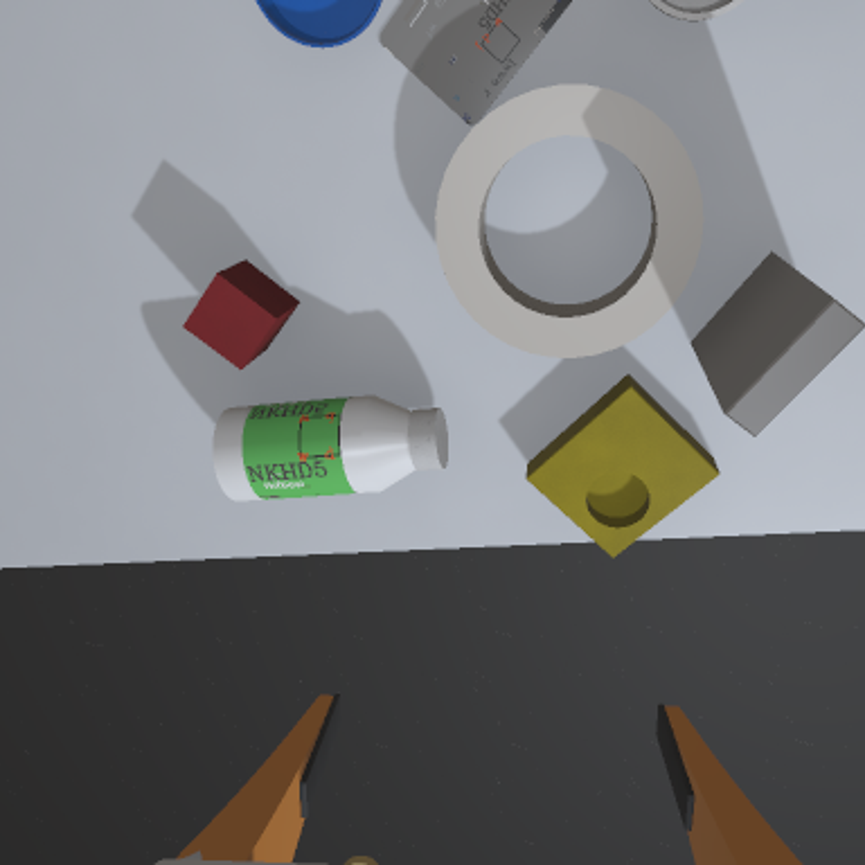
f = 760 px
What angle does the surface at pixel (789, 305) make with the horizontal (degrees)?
Approximately 90°
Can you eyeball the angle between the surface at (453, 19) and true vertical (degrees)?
Approximately 90°
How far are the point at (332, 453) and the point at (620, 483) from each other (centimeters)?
Approximately 14.5 cm
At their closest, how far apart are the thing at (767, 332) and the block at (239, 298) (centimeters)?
Approximately 19.0 cm
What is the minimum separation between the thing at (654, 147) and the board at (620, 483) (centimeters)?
Approximately 2.1 cm
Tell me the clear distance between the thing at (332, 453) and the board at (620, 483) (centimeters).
Approximately 4.0 cm
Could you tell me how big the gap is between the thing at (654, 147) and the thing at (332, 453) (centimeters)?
Approximately 4.6 cm
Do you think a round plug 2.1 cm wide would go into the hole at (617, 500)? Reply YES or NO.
YES
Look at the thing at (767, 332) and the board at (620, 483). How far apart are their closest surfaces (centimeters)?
Approximately 3.1 cm
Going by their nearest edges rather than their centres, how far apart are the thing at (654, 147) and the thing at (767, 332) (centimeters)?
Approximately 2.4 cm
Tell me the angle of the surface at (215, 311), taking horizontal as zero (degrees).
Approximately 0°
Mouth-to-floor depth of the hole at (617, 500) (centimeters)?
Approximately 1.1 cm
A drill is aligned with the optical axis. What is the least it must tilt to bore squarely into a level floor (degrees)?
Approximately 26°
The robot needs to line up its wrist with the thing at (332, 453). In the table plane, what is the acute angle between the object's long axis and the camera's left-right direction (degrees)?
Approximately 9°
